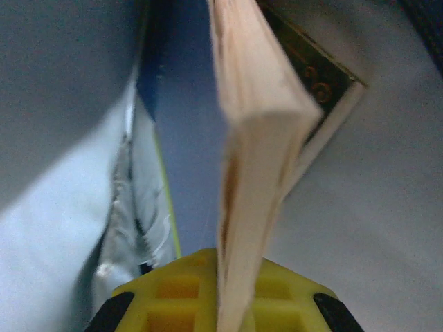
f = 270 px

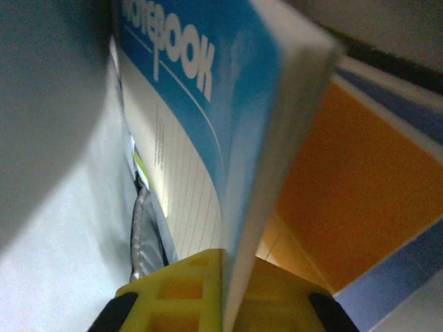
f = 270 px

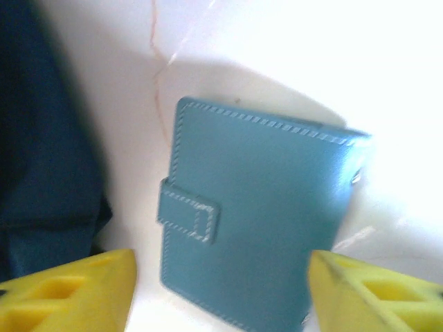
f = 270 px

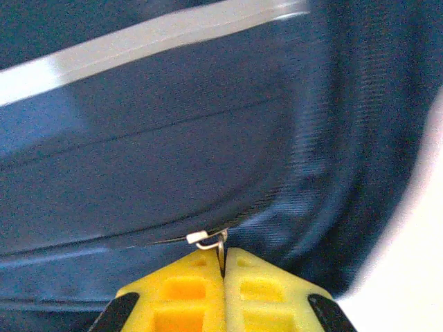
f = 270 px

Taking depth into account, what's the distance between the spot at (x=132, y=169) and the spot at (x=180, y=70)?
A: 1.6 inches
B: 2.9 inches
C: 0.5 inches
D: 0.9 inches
A: 1.6 inches

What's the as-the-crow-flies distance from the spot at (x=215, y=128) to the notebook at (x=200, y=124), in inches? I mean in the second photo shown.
0.4 inches

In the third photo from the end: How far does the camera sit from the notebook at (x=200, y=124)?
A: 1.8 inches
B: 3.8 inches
B: 3.8 inches

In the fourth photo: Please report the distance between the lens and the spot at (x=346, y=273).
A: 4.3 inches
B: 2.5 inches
A: 4.3 inches

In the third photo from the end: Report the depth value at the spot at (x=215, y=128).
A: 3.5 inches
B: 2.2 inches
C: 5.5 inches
A: 3.5 inches

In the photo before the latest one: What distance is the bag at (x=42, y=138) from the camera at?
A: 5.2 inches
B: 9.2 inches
A: 5.2 inches

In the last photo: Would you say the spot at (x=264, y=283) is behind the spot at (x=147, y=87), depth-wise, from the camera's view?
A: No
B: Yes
A: No

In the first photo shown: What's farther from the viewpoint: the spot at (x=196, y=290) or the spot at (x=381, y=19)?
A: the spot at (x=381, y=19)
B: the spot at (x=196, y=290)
A: the spot at (x=381, y=19)

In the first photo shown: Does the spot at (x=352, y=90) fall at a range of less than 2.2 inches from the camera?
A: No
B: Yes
A: No

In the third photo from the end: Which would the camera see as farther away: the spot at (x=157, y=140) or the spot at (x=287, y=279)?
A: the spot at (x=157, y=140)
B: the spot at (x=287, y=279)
A: the spot at (x=157, y=140)

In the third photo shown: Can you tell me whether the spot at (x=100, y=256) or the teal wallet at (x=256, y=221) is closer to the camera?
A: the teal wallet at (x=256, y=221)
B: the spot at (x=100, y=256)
B: the spot at (x=100, y=256)

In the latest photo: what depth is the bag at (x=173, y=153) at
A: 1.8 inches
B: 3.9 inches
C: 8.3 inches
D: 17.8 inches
B: 3.9 inches

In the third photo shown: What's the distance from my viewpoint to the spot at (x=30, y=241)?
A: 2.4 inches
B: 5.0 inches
B: 5.0 inches

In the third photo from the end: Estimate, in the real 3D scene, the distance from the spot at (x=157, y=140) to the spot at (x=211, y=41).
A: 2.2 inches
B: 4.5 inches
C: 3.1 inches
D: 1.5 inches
C: 3.1 inches

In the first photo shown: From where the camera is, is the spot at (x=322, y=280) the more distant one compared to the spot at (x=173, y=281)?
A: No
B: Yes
B: Yes

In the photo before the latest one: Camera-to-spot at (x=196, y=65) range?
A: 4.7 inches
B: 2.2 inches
A: 4.7 inches

